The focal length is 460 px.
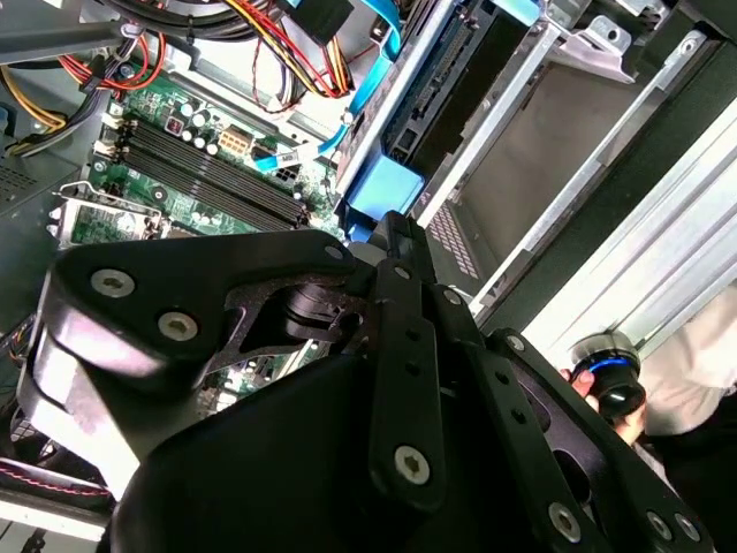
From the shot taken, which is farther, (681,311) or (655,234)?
(681,311)

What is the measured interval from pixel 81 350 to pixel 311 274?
49mm

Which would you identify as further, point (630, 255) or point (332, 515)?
point (630, 255)

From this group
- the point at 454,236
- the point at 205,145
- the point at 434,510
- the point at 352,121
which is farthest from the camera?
the point at 205,145

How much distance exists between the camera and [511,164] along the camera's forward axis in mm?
290

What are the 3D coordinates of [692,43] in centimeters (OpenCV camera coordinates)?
(11.2, -8.0, 15.5)

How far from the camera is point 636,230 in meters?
0.380

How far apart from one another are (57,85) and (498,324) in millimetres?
326

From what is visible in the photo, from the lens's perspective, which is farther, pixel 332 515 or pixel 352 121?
pixel 352 121

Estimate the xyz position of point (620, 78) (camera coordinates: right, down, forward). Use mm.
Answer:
(102, -79, 182)

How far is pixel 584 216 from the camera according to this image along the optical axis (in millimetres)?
182

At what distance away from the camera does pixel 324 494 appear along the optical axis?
0.206 ft

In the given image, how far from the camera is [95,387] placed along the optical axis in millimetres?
67

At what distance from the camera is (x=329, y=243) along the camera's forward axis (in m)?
0.116

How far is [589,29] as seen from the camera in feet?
0.530

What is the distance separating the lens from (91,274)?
0.234 ft

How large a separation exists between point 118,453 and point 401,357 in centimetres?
4.8

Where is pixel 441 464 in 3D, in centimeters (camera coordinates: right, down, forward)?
(1.1, 2.8, 6.7)

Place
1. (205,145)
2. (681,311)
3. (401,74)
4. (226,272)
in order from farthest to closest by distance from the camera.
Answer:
(681,311) > (205,145) > (401,74) > (226,272)

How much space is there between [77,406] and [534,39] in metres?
0.181

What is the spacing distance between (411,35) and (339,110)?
118 mm

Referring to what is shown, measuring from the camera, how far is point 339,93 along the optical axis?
0.275 metres

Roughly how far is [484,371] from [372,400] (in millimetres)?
31
